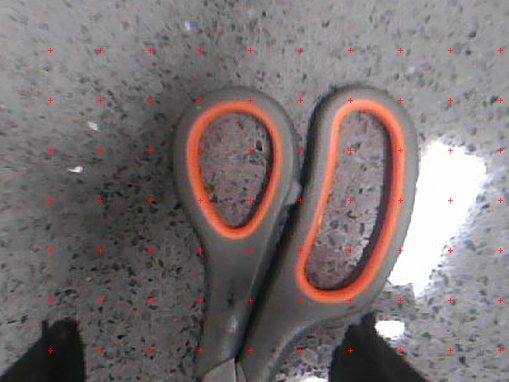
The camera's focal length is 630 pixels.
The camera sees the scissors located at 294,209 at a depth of 0.20 meters.
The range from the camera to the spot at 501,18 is 0.21 meters.
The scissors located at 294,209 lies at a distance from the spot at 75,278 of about 0.08 meters.
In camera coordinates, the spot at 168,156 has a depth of 0.21 meters.
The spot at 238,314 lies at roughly 0.20 meters from the camera.
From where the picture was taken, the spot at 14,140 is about 0.21 meters away.
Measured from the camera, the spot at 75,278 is 0.21 meters away.
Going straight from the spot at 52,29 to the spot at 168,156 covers 0.06 meters.
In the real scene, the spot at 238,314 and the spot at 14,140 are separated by 0.10 meters, point to point.
